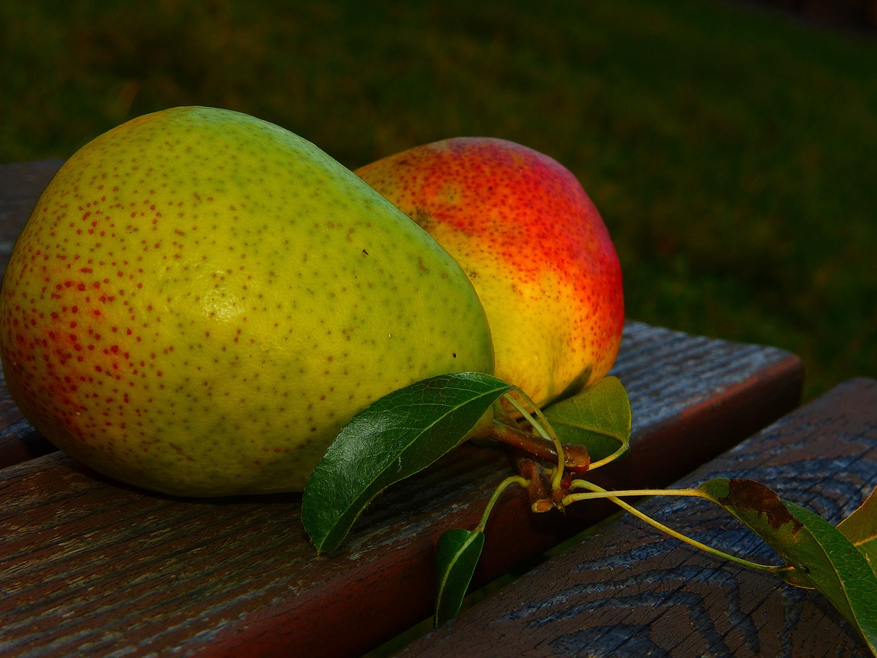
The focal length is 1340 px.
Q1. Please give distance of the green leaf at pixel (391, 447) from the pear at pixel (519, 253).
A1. 82 mm.

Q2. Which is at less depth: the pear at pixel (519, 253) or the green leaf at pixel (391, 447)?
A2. The green leaf.

